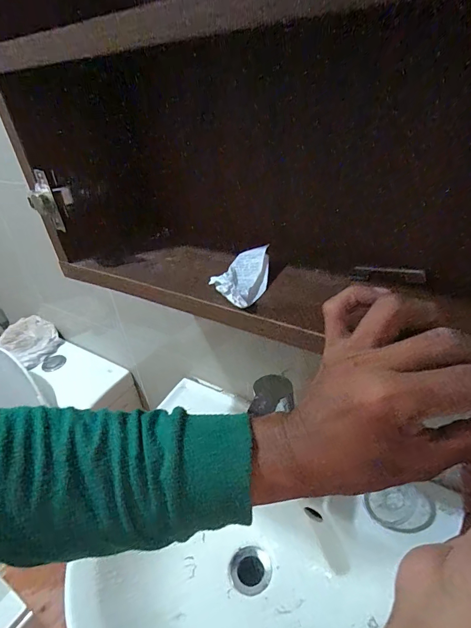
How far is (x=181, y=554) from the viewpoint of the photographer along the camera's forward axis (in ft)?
1.84

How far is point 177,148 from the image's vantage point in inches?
15.61

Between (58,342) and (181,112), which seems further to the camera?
(58,342)

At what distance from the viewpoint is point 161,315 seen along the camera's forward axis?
3.187ft

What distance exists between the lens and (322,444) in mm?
222

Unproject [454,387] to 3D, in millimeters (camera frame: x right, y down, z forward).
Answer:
(114, 38, 193)

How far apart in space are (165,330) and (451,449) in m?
0.82

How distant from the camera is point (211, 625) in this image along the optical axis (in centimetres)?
49.3

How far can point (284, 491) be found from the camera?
0.788 ft

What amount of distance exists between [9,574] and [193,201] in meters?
0.58

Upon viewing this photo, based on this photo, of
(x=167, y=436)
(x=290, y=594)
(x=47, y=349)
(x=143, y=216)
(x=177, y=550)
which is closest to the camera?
(x=167, y=436)

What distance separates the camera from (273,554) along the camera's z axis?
55.4cm

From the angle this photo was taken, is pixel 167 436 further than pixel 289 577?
No

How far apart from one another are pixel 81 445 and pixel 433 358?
21.3 cm

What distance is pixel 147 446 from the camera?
23.5cm

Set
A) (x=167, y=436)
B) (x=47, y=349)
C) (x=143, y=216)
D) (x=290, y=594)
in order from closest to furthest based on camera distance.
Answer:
(x=167, y=436) < (x=143, y=216) < (x=290, y=594) < (x=47, y=349)

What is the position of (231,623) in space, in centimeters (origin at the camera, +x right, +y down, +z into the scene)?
(-0.6, 41.0, 49.3)

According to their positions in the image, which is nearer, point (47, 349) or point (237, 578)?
point (237, 578)

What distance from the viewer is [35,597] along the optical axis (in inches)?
20.15

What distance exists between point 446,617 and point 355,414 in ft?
0.30

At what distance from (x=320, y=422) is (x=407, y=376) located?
5.7 centimetres

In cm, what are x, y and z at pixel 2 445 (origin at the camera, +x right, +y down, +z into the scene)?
(-13.3, 7.5, 21.4)

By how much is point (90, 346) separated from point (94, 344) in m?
0.01
